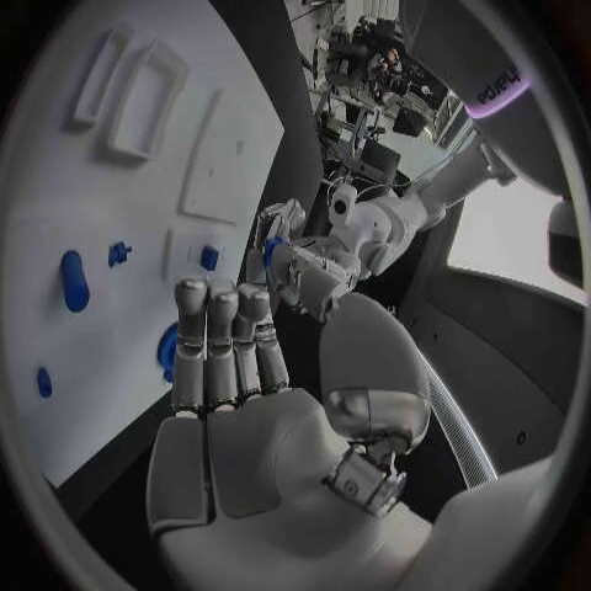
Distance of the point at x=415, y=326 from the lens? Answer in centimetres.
Estimated at 268.4 cm.
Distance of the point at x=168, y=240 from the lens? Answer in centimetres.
Estimated at 14.3 cm.
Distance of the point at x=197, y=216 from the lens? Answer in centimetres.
Estimated at 16.8 cm.
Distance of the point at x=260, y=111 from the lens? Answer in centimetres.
Estimated at 17.1 cm.
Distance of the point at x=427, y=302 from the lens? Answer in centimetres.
Estimated at 240.6 cm.
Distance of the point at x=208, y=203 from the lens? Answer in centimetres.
Estimated at 17.1 cm.
